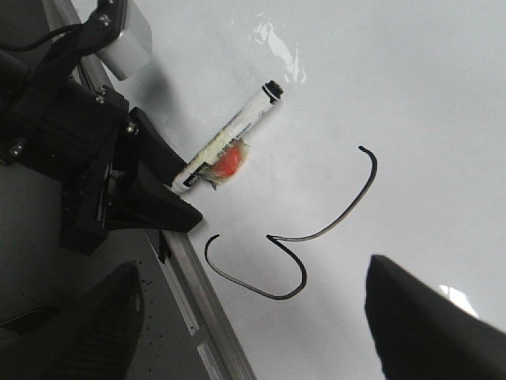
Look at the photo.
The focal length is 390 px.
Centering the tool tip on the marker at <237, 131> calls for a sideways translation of 1.2 centimeters to the left.
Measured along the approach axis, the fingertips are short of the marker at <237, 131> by 18.8 centimeters.
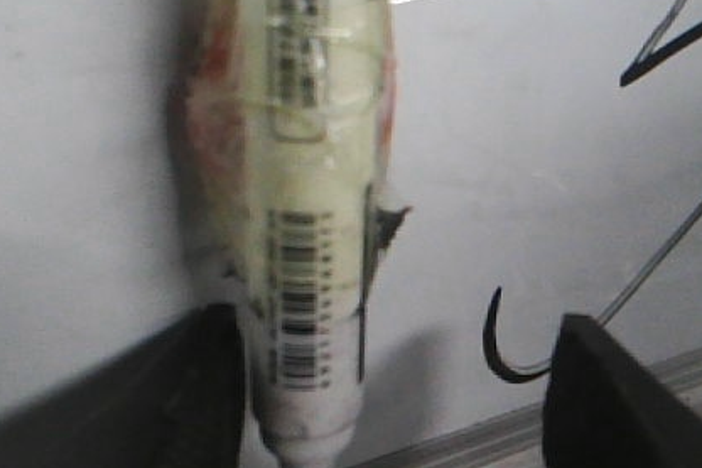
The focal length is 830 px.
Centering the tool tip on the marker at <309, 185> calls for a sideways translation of 1.0 centimeters to the left.
